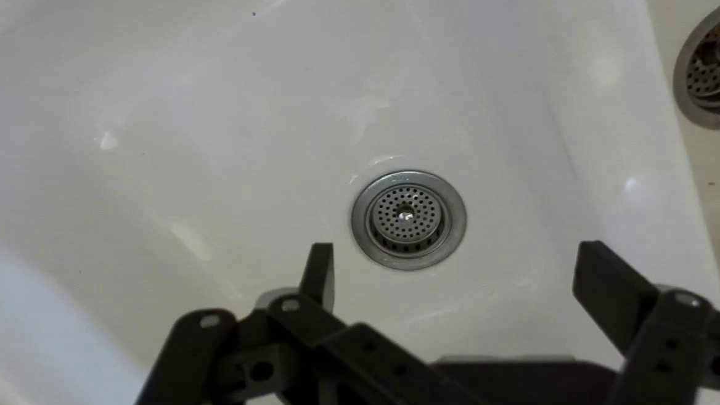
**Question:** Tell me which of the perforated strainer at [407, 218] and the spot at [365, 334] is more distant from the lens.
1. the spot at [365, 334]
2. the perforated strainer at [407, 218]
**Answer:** 2

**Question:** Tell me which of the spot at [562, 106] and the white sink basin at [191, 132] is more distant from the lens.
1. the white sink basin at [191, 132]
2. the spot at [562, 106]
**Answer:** 1

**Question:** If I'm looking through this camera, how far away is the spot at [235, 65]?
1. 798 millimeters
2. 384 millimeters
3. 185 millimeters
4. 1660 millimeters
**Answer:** 2

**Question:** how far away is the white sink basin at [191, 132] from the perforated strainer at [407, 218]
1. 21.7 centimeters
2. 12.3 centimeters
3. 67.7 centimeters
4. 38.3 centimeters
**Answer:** 1

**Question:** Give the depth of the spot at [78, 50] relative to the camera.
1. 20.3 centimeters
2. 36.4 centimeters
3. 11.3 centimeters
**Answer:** 2

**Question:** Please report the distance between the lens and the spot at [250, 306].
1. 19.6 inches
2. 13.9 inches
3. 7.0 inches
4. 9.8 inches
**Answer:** 1

